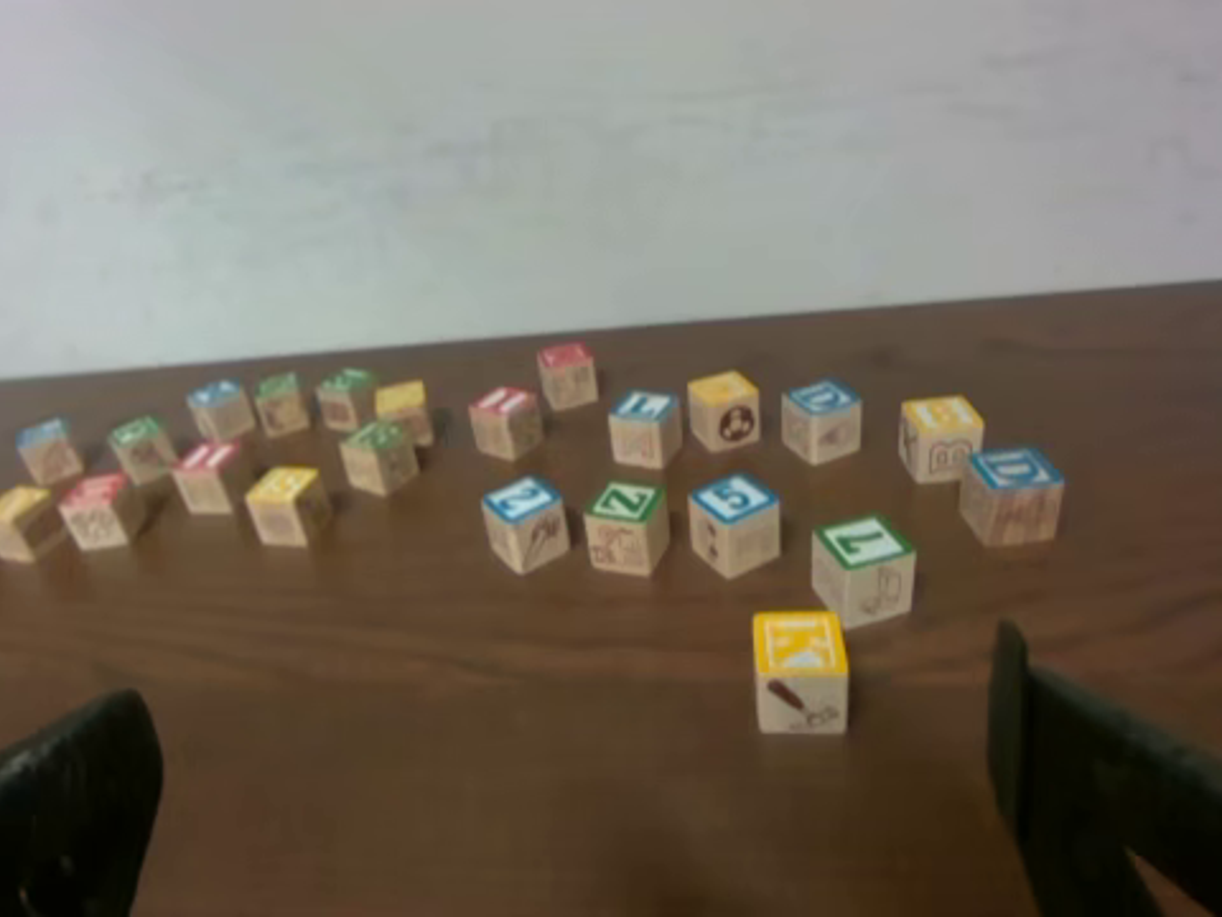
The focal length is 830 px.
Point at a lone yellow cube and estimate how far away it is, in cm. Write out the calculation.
Pixel: (800, 668)
Endpoints: (799, 613), (804, 735)
Size in pixels = sqrt((804 - 799)^2 + (735 - 613)^2) = 122 px
Physical size: about 4.2 cm
Distance = focal length * physical size / size in pixels = 830 * 4.2 / 122 = 28.6 cm
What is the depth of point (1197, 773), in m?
0.07
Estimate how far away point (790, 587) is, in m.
0.36
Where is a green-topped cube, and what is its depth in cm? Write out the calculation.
Pixel: (864, 566)
Endpoints: (851, 519), (875, 621)
Size in pixels = sqrt((875 - 851)^2 + (621 - 519)^2) = 105 px
Physical size: about 4.1 cm
Distance = focal length * physical size / size in pixels = 830 * 4.1 / 105 = 32.4 cm
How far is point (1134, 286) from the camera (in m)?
0.56
